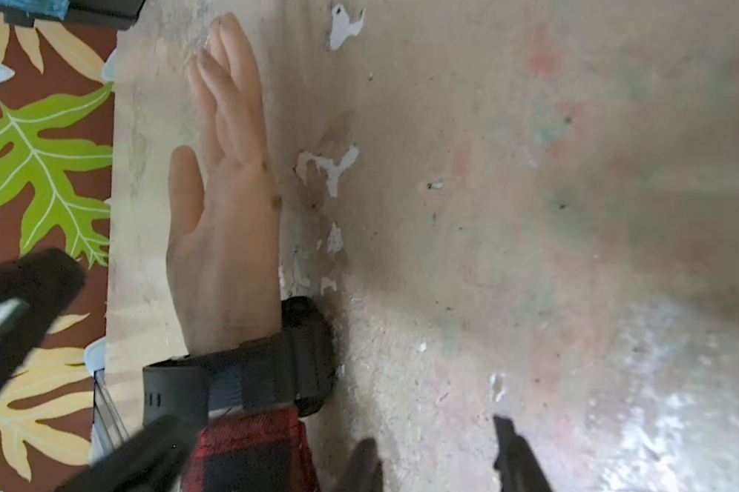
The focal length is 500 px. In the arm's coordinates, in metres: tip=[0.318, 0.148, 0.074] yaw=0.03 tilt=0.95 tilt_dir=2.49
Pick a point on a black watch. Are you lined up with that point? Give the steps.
Black watch: pixel (253, 378)
Going straight down, the gripper lands at: (613, 390)
Error right in the image ≈ -0.140 m
Error up in the image ≈ -0.020 m (as if seen from straight overhead; perspective puts the point's pixel above the landing spot)
Image right, in the arm's axes = (cos(yaw), sin(yaw)) = (cos(0.03), sin(0.03)) = (1.000, 0.030)
Image up, in the arm's axes = (-sin(yaw), cos(yaw)) = (-0.030, 1.000)
Move = error right · image right + error up · image up = -0.140 · (1.000, 0.030) + (-0.020) · (-0.030, 1.000) = (-0.139, -0.024) m
Goal = tip + move = (0.318, 0.148) + (-0.139, -0.024) = (0.179, 0.124) m
Distance to move = √((-0.139)² + (-0.024)²) = 0.141 m
Lined up (within 0.02 m)? 0.141 ≥ 0.02, so no
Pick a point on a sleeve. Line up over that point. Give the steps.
Sleeve: pixel (248, 480)
Going straight down, the gripper lands at: (613, 390)
Error right in the image ≈ -0.136 m
Error up in the image ≈ -0.056 m
Image right, in the arm's axes = (cos(yaw), sin(yaw)) = (cos(0.03), sin(0.03)) = (1.000, 0.030)
Image up, in the arm's axes = (-sin(yaw), cos(yaw)) = (-0.030, 1.000)
Move = error right · image right + error up · image up = -0.136 · (1.000, 0.030) + (-0.056) · (-0.030, 1.000) = (-0.134, -0.060) m
Goal = tip + move = (0.318, 0.148) + (-0.134, -0.060) = (0.184, 0.088) m
Distance to move = √((-0.134)² + (-0.060)²) = 0.147 m
Lined up already (within 0.02 m)? 0.147 ≥ 0.02, so no
